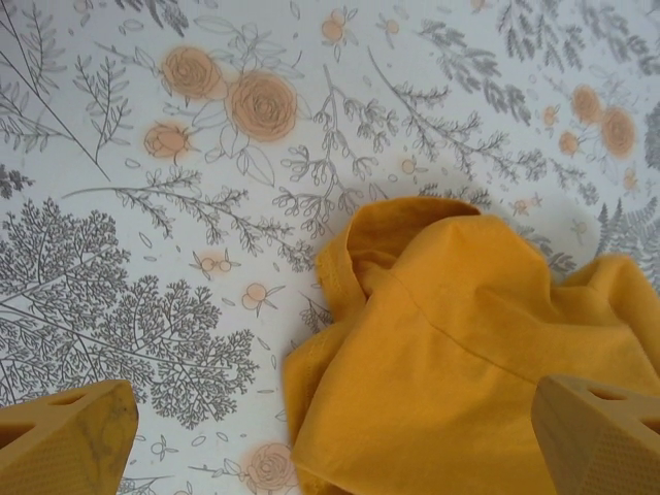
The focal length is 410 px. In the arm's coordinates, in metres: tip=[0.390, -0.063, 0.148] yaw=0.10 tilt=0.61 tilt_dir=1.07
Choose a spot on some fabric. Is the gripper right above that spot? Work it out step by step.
Fabric: pixel (408, 396)
Going straight down, the gripper lands at: (241, 325)
Offset right in the picture ≈ 0.084 m
Offset up in the picture ≈ -0.039 m
Picture right, in the arm's axes = (cos(yaw), sin(yaw)) = (cos(0.10), sin(0.10)) = (0.995, 0.100)
Picture up, in the arm's axes = (-sin(yaw), cos(yaw)) = (-0.100, 0.995)
Move = offset right · picture right + offset up · picture up = 0.084 · (0.995, 0.100) + (-0.039) · (-0.100, 0.995) = (0.087, -0.030) m
Target = tip + move = (0.390, -0.063) + (0.087, -0.030) = (0.477, -0.093) m
Distance to move = √(0.087² + (-0.030)²) = 0.092 m
Lined up (within 0.02 m)? 0.092 ≥ 0.02, so no
